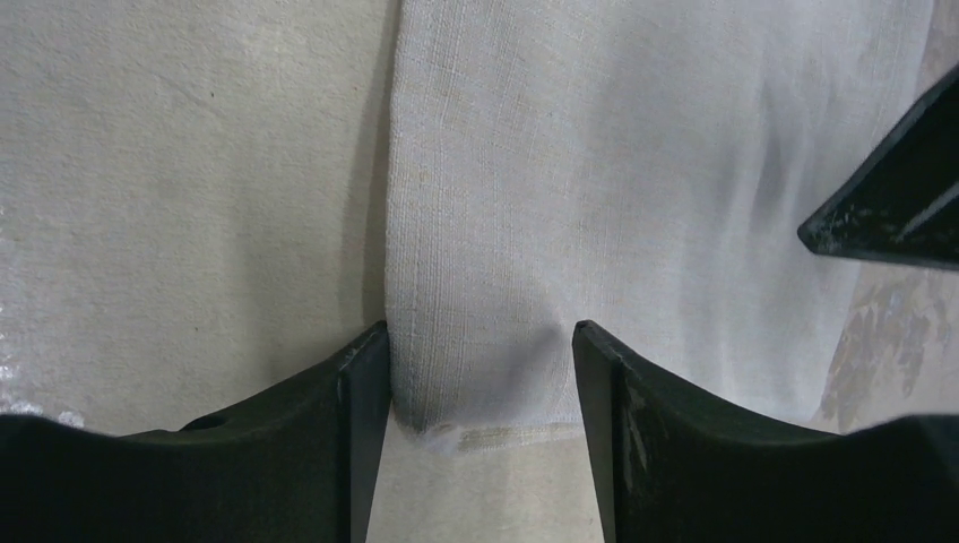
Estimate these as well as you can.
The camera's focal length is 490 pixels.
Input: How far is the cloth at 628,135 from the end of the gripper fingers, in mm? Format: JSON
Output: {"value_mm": 95}
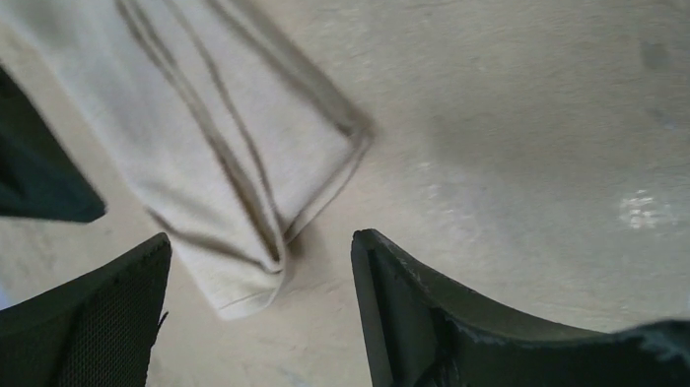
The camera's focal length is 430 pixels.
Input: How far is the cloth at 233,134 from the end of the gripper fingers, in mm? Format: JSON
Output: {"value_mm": 97}
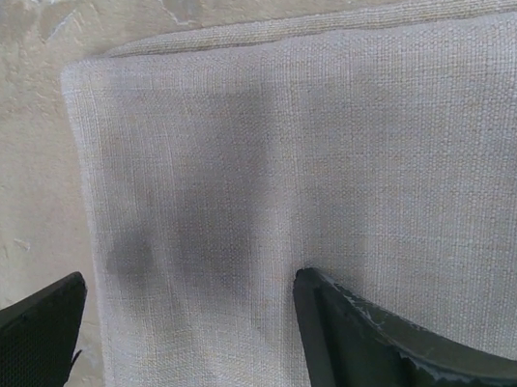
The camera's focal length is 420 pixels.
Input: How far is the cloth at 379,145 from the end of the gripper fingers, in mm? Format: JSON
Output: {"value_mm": 76}
